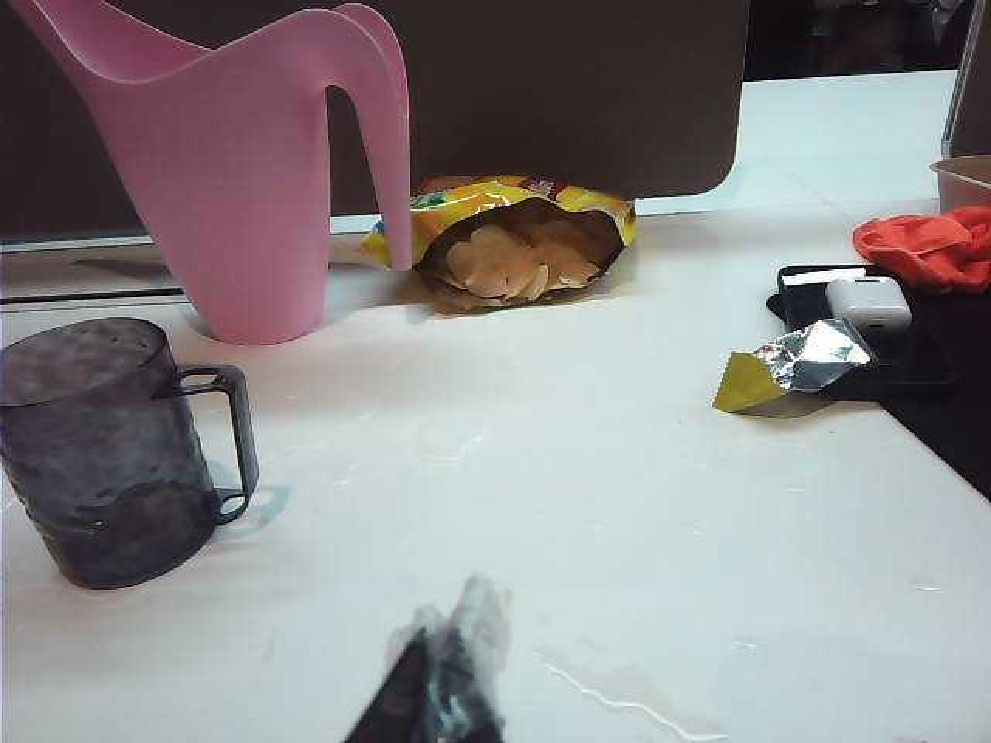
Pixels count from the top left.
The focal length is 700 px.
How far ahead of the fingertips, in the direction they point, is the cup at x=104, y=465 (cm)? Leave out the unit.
15.8

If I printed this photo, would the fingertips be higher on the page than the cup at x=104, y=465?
no

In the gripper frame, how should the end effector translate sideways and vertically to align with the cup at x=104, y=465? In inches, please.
left: 6.1, down: 4.0

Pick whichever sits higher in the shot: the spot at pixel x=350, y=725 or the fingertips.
the fingertips

